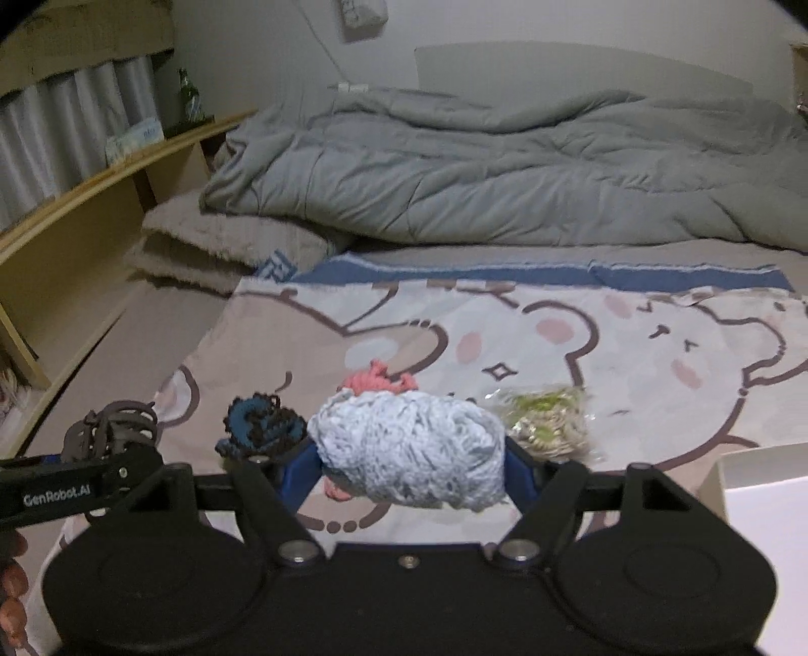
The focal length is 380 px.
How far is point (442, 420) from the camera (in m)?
0.117
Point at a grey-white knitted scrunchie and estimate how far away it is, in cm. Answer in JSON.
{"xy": [422, 449], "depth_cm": 11.3}
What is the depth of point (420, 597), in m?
0.046
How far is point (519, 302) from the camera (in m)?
0.463
